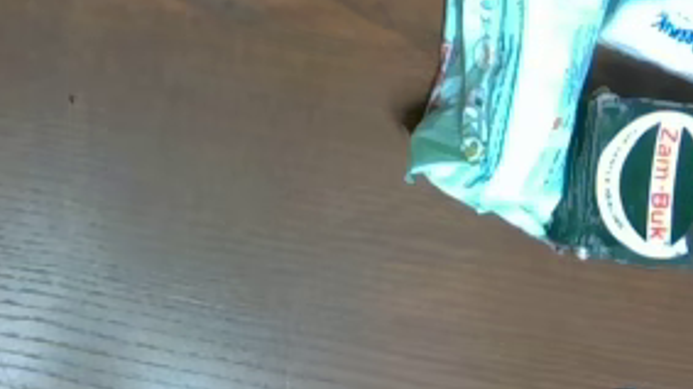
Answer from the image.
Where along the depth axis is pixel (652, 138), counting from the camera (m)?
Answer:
About 0.327 m.
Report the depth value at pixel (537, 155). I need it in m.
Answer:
About 0.308 m.
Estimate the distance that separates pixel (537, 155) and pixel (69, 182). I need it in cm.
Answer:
About 17.7 cm.
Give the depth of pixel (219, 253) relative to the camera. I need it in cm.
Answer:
About 32.2 cm.
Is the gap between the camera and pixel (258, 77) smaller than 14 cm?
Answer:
No.
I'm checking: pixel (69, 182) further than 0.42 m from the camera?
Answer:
No.
